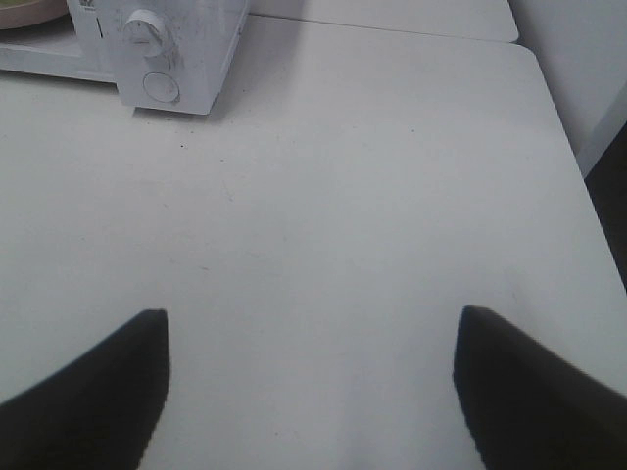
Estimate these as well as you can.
- Distance between the point at (120, 32) and the point at (234, 210) please
Measure in inches. Roughly is fine. Digits only.
= 8
- Distance between the point at (358, 412) and the point at (587, 261) please
Measure in inches. Roughly is fine. Digits only.
= 10
- Distance between the point at (307, 446) and the point at (335, 216) please
Measure in inches. Roughly is fine. Digits only.
= 8
- What depth would a depth sensor at the camera report for the point at (120, 32) in inches? Roughly is fine. Digits only.
= 18
